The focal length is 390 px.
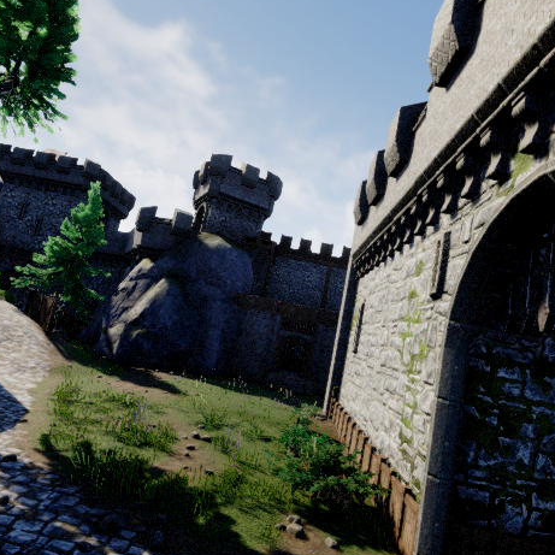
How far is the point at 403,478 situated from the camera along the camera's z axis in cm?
867

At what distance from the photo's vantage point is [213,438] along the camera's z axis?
12.5 m

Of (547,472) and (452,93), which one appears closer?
(547,472)

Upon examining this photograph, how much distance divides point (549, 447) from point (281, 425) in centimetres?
1045

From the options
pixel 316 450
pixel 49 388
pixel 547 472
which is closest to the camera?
pixel 547 472

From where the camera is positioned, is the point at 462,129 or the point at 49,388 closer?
the point at 462,129

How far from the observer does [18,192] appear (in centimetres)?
4133

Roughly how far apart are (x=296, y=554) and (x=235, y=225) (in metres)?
28.6

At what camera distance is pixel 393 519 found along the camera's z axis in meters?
8.45

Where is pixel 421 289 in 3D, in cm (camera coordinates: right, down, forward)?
(369, 30, 986)

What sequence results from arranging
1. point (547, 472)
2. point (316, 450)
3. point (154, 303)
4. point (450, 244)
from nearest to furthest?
point (547, 472), point (450, 244), point (316, 450), point (154, 303)

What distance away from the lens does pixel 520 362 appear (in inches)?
288

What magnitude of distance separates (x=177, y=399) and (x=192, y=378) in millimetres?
5368

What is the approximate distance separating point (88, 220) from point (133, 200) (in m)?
25.1

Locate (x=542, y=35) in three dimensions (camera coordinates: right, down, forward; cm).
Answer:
(366, -335, 529)

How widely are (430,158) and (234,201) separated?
25.0 m

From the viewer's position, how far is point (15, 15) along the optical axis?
59.3ft

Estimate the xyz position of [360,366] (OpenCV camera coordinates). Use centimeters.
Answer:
(333, 357, 1552)

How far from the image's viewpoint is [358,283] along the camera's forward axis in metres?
19.9

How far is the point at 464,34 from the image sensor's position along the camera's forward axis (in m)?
8.16

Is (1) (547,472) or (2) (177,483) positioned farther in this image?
(2) (177,483)

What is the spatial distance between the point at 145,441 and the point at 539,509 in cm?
936

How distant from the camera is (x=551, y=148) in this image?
5492mm
